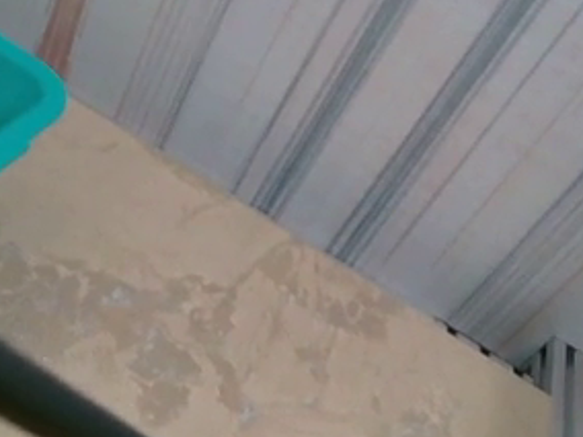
Camera distance of the spot at pixel x=551, y=91? Reply in plain English. It's 57.9 centimeters away.
Would you say the spot at pixel x=154, y=355 sits under 20 centimeters away from the camera? Reply YES or NO. NO
How far apart, point to point, are the spot at pixel x=462, y=93 and the spot at pixel x=226, y=380? Reply in plain English. Straight line: 27.4 centimeters.
How far does the spot at pixel x=226, y=380 lie from the point of view of this shot? Reply in plain English. That's 47.0 centimeters.
Could you estimate how far the spot at pixel x=475, y=37 is from the camera? Reply in plain English. Around 57.4 centimeters.
The spot at pixel x=569, y=144 to the spot at pixel x=218, y=353, how far? Reply in plain English. Roughly 29.4 centimeters in a straight line.
How far from the camera would you say the spot at pixel x=218, y=353 is? Reply in plain English. Somewhere near 48.1 centimeters.
Could you work out the distance between the spot at pixel x=475, y=37 and the spot at pixel x=154, y=355? Reply in plain English. I get 31.1 centimeters.
